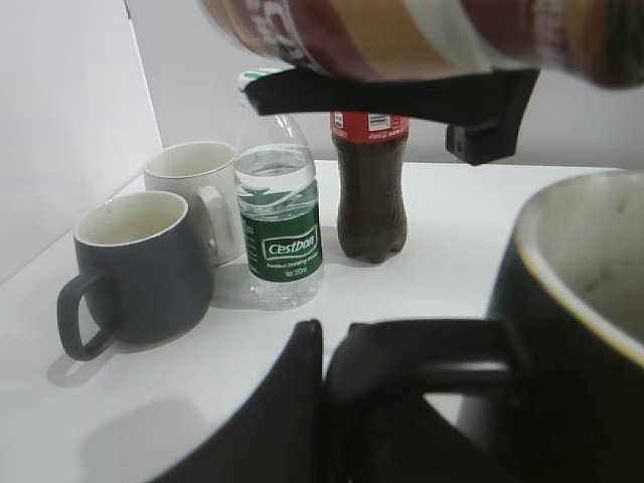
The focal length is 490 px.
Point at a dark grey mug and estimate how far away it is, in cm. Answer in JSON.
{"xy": [137, 272], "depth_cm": 32.9}
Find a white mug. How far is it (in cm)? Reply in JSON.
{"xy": [196, 191], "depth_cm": 40.6}
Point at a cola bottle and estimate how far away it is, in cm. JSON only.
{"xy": [370, 185], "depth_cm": 39.9}
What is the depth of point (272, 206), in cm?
34.2
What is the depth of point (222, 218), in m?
0.405
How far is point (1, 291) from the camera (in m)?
0.434
